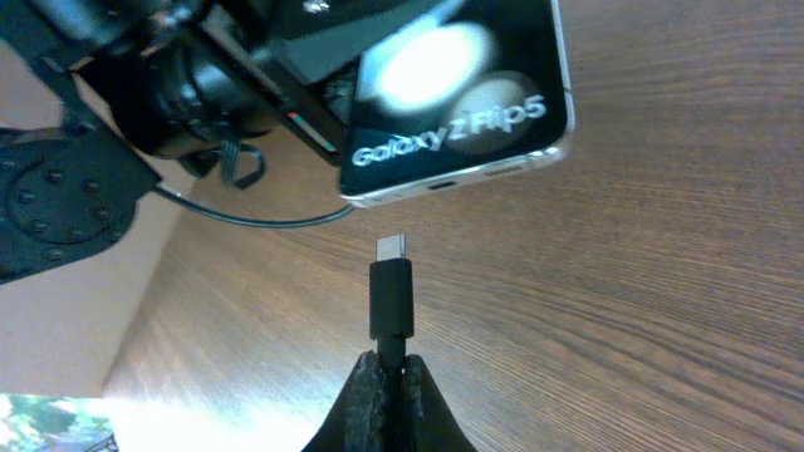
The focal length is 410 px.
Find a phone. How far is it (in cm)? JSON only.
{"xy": [461, 119], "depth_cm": 11.6}
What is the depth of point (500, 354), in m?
0.26
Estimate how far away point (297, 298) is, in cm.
43.8
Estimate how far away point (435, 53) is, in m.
0.13
